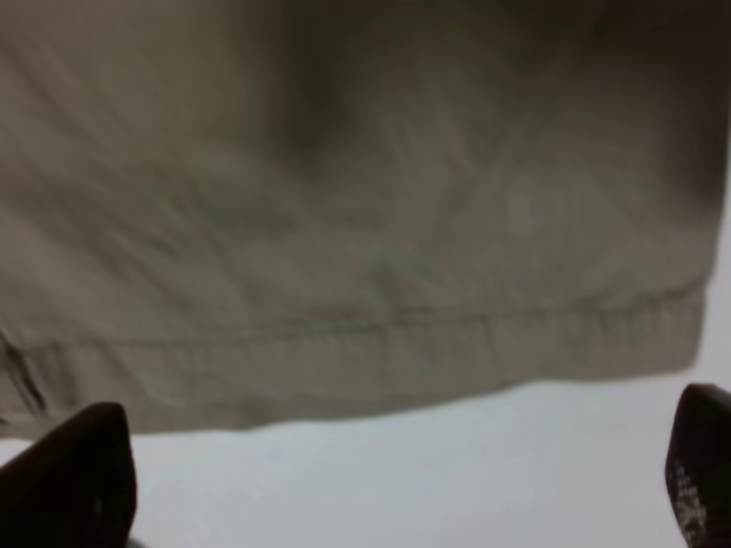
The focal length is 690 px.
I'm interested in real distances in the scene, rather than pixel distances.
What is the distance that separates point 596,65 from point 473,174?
0.039 metres

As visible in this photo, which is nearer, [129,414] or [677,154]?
[677,154]

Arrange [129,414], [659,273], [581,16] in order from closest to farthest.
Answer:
1. [581,16]
2. [659,273]
3. [129,414]

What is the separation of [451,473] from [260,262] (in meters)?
0.093

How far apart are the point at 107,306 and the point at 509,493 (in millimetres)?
139

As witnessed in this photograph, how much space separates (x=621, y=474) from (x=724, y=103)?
0.116 meters

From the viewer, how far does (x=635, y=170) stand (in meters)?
0.181

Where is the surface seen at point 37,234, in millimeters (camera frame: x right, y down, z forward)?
(-93, -10, 199)

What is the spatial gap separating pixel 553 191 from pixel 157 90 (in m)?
0.106

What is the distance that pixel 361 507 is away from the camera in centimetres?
23.3

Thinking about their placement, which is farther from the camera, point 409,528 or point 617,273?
point 409,528

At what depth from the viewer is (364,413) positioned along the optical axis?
21.8 centimetres

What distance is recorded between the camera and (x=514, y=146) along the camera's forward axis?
7.10 inches

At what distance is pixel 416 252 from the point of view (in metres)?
0.194

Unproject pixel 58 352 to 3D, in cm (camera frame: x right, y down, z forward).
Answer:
(-9.4, 2.5, 21.5)

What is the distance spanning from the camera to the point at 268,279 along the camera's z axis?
0.657ft

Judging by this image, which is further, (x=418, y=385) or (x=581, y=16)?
(x=418, y=385)

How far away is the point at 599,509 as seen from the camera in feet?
0.744

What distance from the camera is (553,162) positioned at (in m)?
0.181

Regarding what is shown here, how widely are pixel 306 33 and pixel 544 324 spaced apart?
10.3cm

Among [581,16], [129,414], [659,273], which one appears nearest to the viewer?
[581,16]

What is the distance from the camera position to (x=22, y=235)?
0.653 ft

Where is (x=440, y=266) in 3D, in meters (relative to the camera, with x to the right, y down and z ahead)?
(0.021, -0.001, 0.195)
